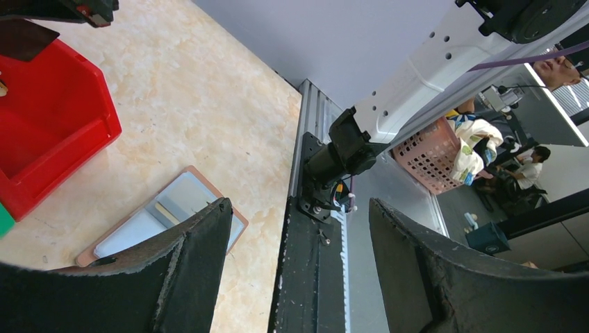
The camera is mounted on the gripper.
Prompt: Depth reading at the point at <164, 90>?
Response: 0.41 meters

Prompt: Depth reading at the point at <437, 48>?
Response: 0.35 meters

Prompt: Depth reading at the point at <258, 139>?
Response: 0.50 meters

